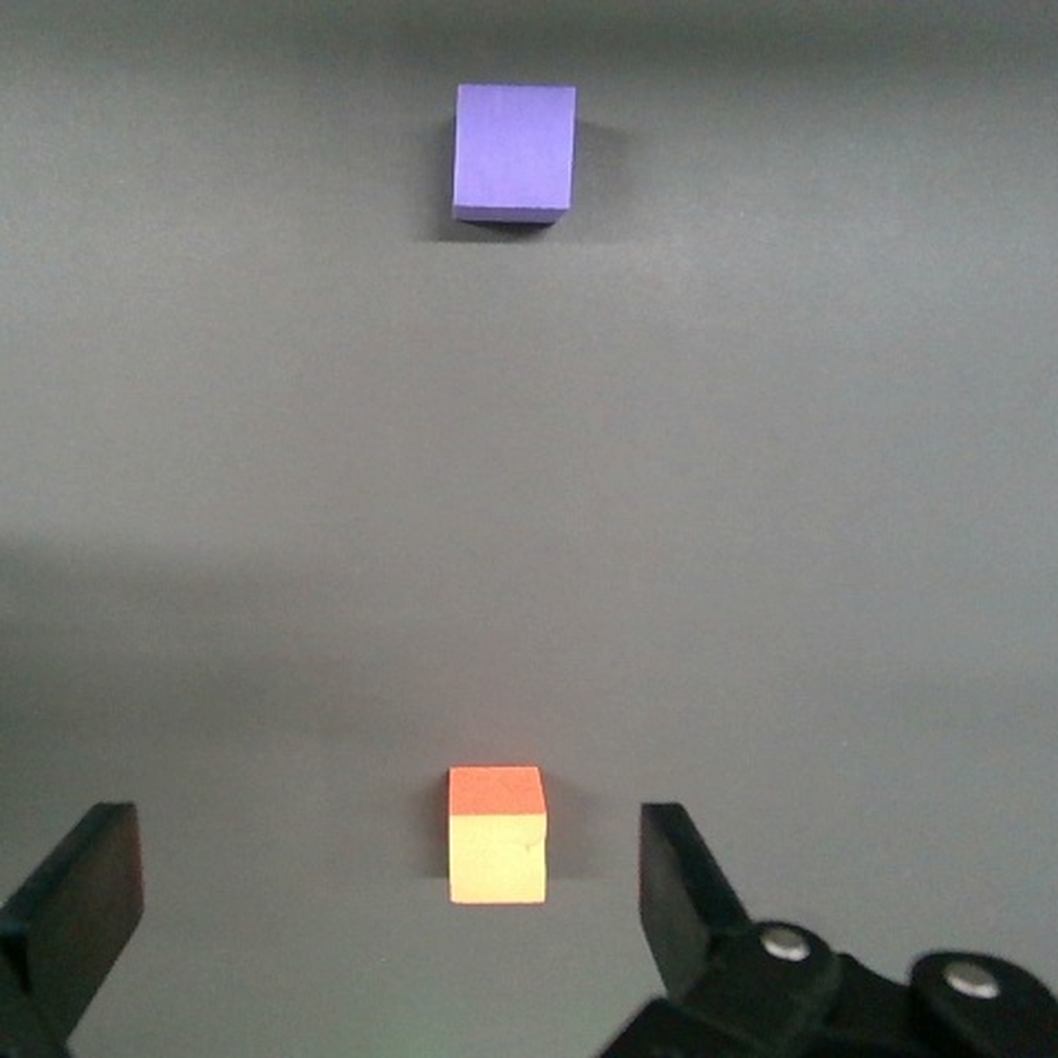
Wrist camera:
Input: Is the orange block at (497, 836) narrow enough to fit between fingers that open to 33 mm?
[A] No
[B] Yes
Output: [A] No
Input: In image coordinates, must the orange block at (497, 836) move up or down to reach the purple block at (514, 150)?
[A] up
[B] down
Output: [A] up
